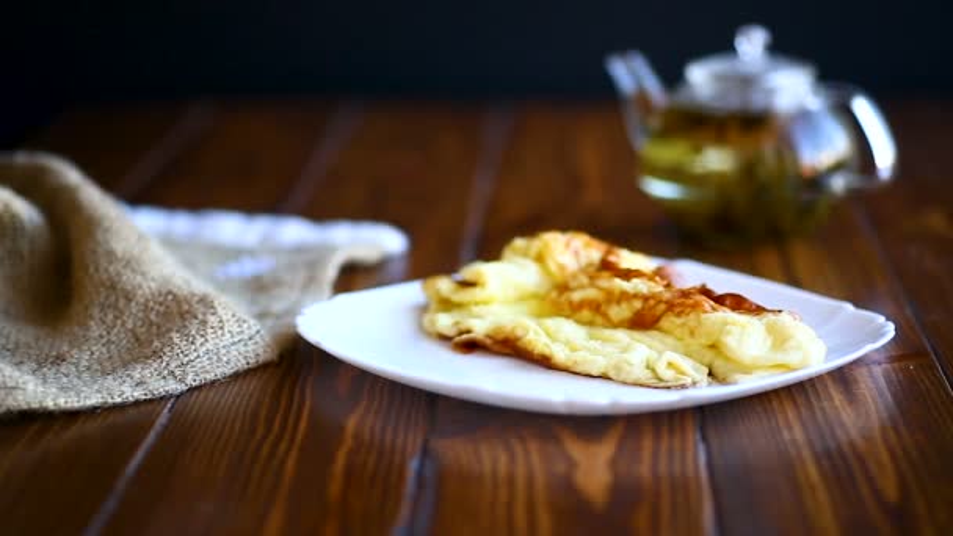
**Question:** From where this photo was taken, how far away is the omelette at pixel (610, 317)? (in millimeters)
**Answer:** approximately 910 mm

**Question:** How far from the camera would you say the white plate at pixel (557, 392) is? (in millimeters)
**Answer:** approximately 860 mm

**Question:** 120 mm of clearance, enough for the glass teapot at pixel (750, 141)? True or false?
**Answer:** false

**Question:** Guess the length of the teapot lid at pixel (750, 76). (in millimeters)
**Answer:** approximately 75 mm

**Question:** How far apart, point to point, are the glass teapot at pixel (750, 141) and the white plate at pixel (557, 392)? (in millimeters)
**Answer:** approximately 295 mm

